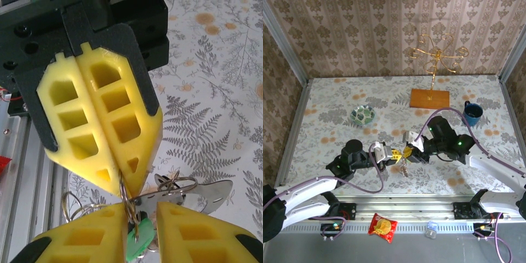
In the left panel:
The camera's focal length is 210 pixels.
**I'd like to know which is nearer the camera: the spot at 84,18 or the fern-print bench at 226,109.**
spot at 84,18

**Is it the case that the spot at 83,231 lies farther from the camera than the spot at 45,194? Write 1 for yes and 0 for no.**
0

**Which has the lower depth value, the spot at 66,146 or the spot at 251,55?**
spot at 66,146

**depth of the spot at 42,21
(Unit: centimeters)**
8.9

**Looking at this photo, what's the depth of the spot at 117,177, in centimeters?**
8.9

**Please estimate how far the spot at 66,146 lies from the fern-print bench at 226,109. (Unit: centimeters)**
29.5

